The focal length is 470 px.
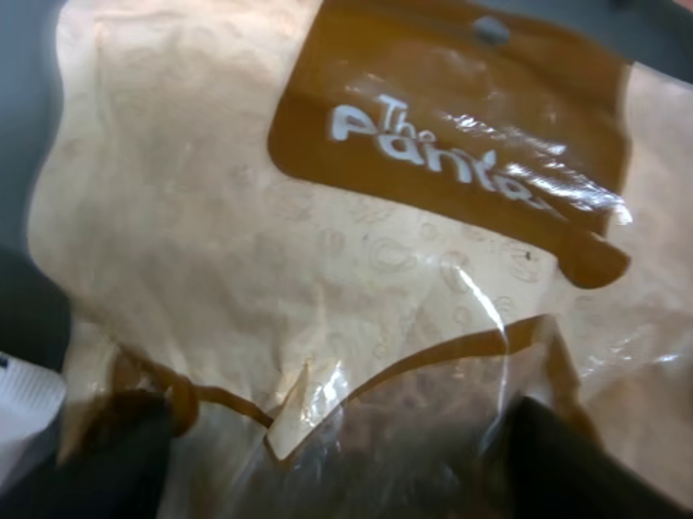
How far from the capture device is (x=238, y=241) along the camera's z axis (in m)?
0.092

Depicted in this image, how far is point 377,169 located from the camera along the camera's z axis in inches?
4.06

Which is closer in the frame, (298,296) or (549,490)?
(549,490)

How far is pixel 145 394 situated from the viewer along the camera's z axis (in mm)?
85

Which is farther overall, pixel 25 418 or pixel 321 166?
pixel 321 166

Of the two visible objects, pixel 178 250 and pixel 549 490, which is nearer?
pixel 549 490

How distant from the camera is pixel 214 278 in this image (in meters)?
0.090

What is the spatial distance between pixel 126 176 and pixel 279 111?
3.4 cm

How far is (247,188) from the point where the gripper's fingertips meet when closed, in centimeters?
5.1

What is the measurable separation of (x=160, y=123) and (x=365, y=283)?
5.3 cm

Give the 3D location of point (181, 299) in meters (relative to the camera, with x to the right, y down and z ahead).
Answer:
(-0.032, 0.008, 0.089)

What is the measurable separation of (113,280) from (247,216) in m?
0.029

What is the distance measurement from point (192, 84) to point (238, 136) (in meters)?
0.015

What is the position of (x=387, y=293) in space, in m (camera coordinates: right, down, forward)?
(0.008, 0.007, 0.094)

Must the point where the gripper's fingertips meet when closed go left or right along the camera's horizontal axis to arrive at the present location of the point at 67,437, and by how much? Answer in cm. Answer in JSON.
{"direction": "left", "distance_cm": 4.5}

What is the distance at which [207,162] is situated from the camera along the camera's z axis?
0.095 meters

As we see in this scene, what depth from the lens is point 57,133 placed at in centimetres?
9.5

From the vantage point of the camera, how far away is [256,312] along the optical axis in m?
0.090

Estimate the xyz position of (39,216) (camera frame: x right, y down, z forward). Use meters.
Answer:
(-0.063, -0.009, 0.093)

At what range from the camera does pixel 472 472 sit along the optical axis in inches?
3.64

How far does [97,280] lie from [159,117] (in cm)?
3.5

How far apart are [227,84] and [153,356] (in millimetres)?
58

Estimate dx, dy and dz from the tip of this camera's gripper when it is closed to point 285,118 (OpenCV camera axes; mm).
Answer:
(-8, -64, 5)

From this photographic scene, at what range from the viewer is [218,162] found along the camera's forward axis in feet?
0.312
